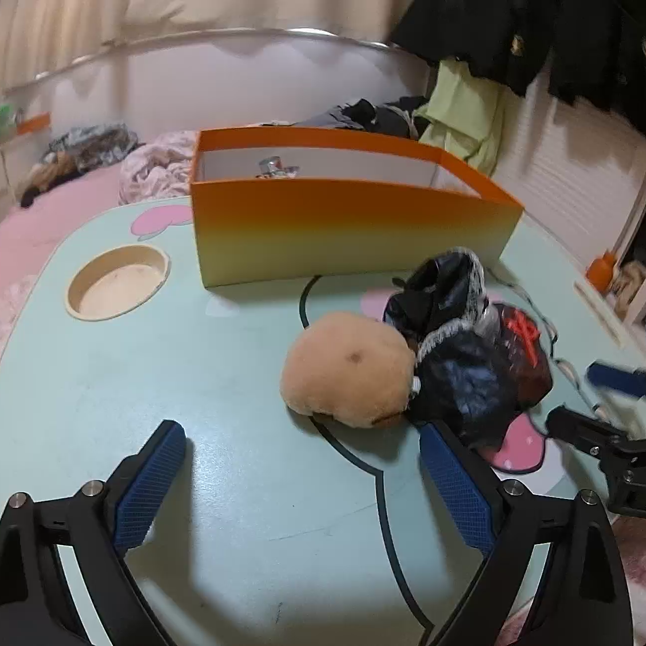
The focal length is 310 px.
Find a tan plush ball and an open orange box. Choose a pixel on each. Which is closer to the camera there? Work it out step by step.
Tan plush ball: at (347, 367), depth: about 10.6 cm
Open orange box: at (352, 237), depth: about 16.9 cm
Comparison: 10.6 < 16.9
Answer: tan plush ball
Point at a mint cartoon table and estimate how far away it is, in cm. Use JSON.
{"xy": [154, 378], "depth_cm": 13.1}
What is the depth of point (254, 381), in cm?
13.6
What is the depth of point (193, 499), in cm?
9.8
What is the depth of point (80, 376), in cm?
12.5
